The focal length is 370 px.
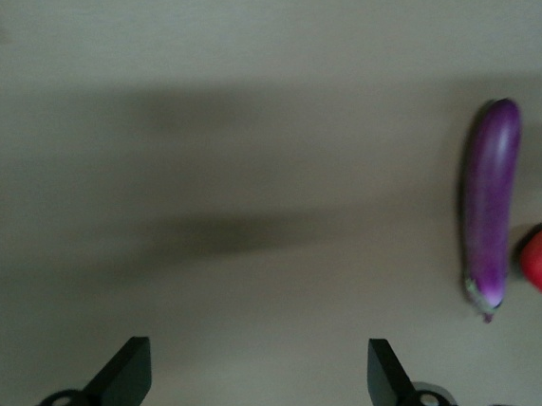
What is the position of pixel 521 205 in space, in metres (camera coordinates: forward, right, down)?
(0.372, 0.261, 0.002)

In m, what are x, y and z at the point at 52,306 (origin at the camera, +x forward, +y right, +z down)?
(0.295, -0.173, 0.083)

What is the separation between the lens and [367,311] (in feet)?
1.227

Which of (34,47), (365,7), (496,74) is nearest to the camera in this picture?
(34,47)

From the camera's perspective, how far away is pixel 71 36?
0.233 meters

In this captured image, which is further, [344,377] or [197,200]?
[344,377]

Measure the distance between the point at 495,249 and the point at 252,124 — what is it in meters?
0.259

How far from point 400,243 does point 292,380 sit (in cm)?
18.4

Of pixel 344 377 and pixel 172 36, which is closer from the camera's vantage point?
pixel 172 36

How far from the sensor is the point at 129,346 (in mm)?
140

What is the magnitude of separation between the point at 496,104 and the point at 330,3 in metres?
0.166

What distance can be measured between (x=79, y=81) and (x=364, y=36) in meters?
0.201

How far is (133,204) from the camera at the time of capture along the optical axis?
280 millimetres

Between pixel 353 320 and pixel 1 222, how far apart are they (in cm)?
31.5

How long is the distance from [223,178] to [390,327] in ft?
0.814

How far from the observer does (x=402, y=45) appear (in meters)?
0.282

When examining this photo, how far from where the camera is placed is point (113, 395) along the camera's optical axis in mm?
120

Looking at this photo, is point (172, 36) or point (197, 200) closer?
point (172, 36)

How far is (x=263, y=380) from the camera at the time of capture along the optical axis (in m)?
0.376

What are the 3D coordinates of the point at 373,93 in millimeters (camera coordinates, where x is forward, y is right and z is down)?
(291, 82, -87)

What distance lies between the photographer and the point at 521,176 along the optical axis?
358mm

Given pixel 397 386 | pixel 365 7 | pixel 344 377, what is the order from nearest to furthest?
pixel 397 386 → pixel 365 7 → pixel 344 377

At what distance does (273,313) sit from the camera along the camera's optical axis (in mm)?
347
